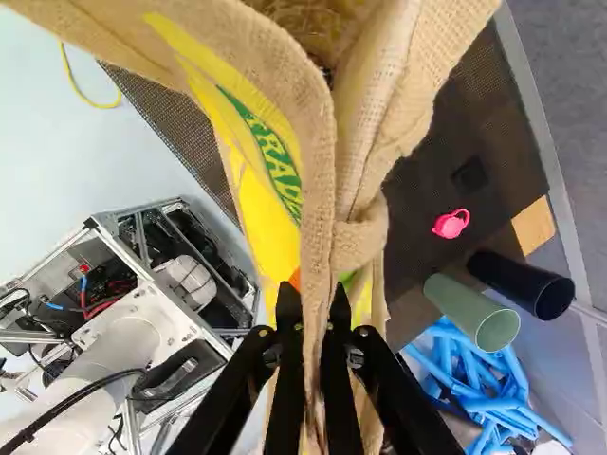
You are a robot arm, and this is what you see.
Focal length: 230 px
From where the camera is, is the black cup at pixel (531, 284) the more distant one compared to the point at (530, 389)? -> No.
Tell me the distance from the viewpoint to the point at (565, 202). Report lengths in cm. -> 52.9
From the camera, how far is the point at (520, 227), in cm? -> 55.4
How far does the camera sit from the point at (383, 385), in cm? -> 9.9
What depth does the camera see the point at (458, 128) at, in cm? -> 46.7
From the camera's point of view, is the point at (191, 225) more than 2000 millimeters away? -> No.
